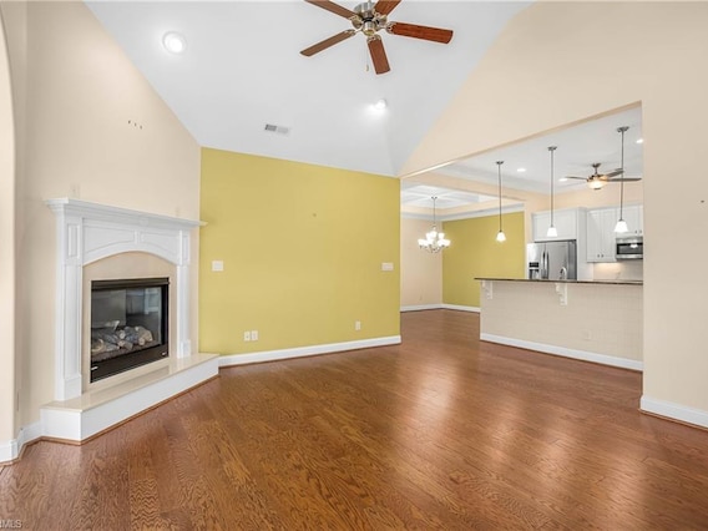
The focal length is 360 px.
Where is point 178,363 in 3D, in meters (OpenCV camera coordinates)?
(-1.87, 1.05, 3.95)

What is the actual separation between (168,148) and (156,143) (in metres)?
0.18

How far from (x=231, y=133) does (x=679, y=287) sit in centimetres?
486

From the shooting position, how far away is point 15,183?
2486mm

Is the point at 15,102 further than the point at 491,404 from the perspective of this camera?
No

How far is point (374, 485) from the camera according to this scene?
6.86 ft

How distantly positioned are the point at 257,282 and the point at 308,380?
153 centimetres

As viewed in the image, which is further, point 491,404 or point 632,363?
point 632,363

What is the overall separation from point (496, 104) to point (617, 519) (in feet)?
13.1

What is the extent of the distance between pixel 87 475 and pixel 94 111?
111 inches

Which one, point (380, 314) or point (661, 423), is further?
point (380, 314)

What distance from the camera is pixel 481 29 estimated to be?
157 inches

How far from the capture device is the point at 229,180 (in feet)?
15.4

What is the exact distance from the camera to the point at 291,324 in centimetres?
511

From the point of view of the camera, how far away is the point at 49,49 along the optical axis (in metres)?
2.79

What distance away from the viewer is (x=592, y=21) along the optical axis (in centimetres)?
330

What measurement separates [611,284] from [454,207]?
6.14 meters

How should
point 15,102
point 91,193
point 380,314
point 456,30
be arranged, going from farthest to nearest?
point 380,314
point 456,30
point 91,193
point 15,102

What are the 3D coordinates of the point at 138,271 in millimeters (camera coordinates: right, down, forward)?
(-2122, 56, 3662)

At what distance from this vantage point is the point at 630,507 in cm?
185

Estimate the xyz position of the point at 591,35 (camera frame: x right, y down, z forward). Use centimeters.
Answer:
(224, -216, 330)

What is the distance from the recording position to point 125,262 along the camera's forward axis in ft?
11.5

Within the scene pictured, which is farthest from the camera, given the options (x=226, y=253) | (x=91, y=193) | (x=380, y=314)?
(x=380, y=314)
